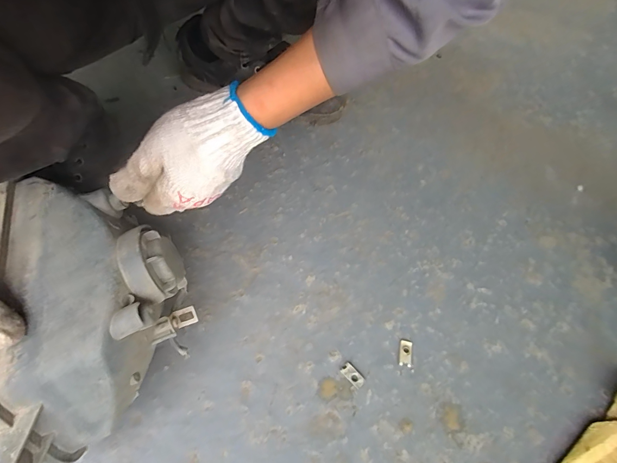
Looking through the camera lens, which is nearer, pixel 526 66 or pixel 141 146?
pixel 141 146

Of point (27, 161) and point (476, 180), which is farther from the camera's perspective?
point (476, 180)

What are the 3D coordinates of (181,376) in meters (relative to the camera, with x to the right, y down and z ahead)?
(-0.122, 0.139, 0.316)

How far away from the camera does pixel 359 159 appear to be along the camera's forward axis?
458mm

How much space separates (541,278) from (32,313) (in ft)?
1.590

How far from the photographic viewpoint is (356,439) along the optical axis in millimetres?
293

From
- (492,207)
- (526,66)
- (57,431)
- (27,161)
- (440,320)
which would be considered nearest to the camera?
(57,431)

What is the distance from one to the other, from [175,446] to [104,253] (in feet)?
0.586

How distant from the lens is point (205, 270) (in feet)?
1.203

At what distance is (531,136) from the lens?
49.5 centimetres

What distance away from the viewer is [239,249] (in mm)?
382

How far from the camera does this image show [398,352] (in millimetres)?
328

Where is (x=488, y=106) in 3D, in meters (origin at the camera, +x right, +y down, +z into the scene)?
(0.284, -0.197, 0.522)

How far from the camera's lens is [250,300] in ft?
1.159

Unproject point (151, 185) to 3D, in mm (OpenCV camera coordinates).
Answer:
(-130, -38, 273)

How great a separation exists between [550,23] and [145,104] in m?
0.795

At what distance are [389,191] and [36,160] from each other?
37.2 cm

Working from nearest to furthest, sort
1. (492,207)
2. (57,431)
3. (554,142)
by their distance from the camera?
(57,431) < (492,207) < (554,142)

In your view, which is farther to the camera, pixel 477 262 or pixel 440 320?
pixel 477 262

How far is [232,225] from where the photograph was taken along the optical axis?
40.0 cm

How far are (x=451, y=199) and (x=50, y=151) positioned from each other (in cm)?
43.8

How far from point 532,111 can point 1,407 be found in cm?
70.2

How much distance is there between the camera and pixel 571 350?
1.101 ft
